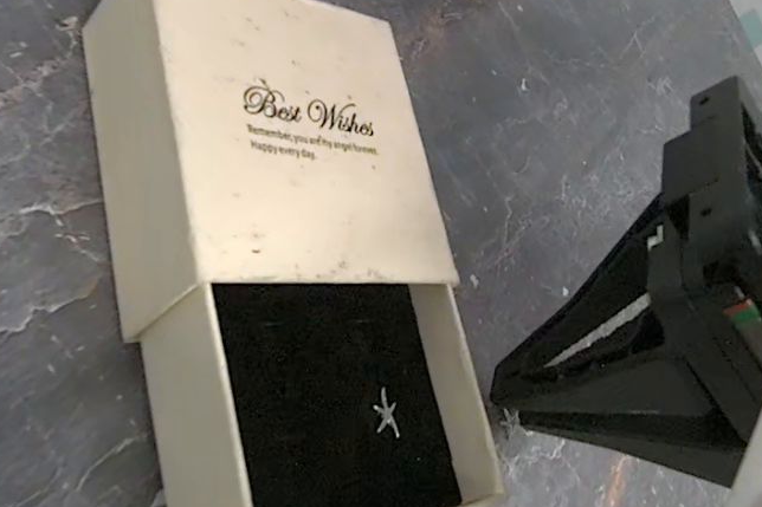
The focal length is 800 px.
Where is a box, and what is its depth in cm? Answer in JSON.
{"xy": [276, 231], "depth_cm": 17.7}
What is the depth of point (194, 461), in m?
0.161
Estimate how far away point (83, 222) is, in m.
0.184
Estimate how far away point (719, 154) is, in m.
0.197
